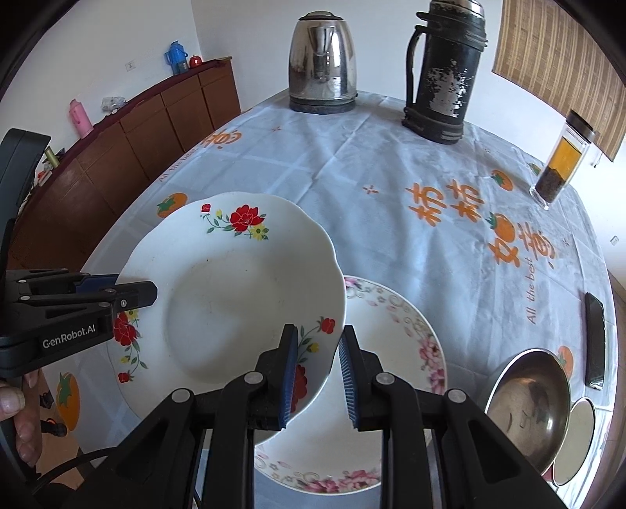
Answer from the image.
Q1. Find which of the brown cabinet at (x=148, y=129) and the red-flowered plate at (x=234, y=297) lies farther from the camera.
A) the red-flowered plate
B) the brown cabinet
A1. B

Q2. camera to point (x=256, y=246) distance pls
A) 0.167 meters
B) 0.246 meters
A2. A

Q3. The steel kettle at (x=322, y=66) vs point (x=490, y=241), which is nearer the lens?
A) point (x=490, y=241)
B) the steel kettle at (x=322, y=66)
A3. A

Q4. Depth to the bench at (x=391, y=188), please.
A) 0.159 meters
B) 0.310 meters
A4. B

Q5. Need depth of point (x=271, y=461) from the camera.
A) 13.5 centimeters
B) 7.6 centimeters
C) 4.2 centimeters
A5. A

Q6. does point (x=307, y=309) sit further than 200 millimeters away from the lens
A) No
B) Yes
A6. A

